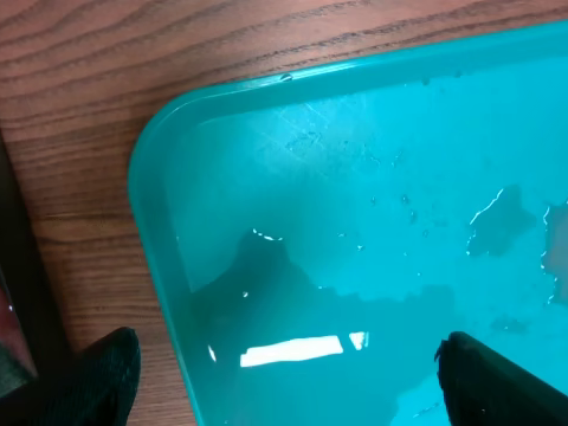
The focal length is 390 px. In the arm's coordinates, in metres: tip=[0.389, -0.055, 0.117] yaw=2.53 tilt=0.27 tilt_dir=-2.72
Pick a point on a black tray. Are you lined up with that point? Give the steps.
Black tray: pixel (13, 237)
Where the gripper would land: (258, 226)
Gap right in the image ≈ -0.116 m
Gap up in the image ≈ 0.003 m
Image right, in the arm's axes = (cos(yaw), sin(yaw)) = (cos(2.53), sin(2.53)) = (-0.819, 0.574)
Image up, in the arm's axes = (-sin(yaw), cos(yaw)) = (-0.574, -0.819)
Move = gap right * image right + gap up * image up = -0.116 * (-0.819, 0.574) + 0.003 * (-0.574, -0.819) = (0.093, -0.069) m
New position = tip + move = (0.389, -0.055) + (0.093, -0.069) = (0.482, -0.124) m
Distance to move = sqrt(0.093^2 + (-0.069)^2) = 0.116 m
Lined up (within 0.02 m)? 0.116 >= 0.02, so no
